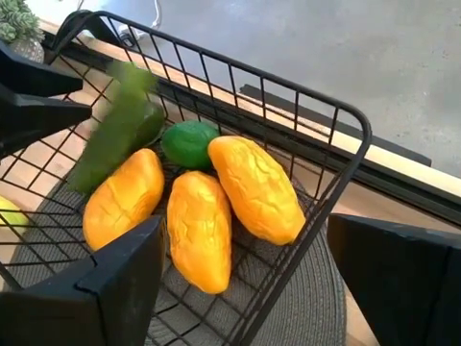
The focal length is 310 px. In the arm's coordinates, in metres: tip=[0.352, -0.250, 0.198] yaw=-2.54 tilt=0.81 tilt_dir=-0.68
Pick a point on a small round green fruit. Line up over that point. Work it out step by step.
Small round green fruit: at (189, 142)
Going straight down, the gripper lands at: (294, 279)
Gap right in the picture: about -0.087 m
Gap up in the picture: about 0.126 m
Picture right, in the arm's axes = (cos(yaw), sin(yaw)) = (cos(-2.54), sin(-2.54)) = (-0.824, -0.566)
Picture up, in the arm's axes = (-sin(yaw), cos(yaw)) = (0.566, -0.824)
Move = gap right * picture right + gap up * picture up = -0.087 * (-0.824, -0.566) + 0.126 * (0.566, -0.824) = (0.143, -0.055) m
Goal = tip + move = (0.352, -0.250) + (0.143, -0.055) = (0.495, -0.305) m
Distance to move = sqrt(0.143^2 + (-0.055)^2) = 0.153 m
Already lined up (within 0.02 m)? 0.153 >= 0.02, so no
